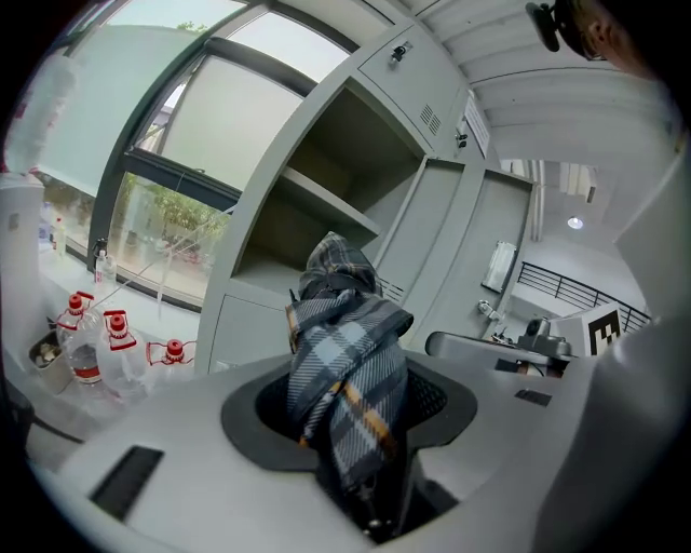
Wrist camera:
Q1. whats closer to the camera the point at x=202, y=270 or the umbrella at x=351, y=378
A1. The umbrella at x=351, y=378.

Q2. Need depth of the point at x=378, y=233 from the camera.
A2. 0.387 m.

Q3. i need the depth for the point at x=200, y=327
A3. 0.220 m.

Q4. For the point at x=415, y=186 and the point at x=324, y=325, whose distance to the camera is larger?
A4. The point at x=415, y=186.

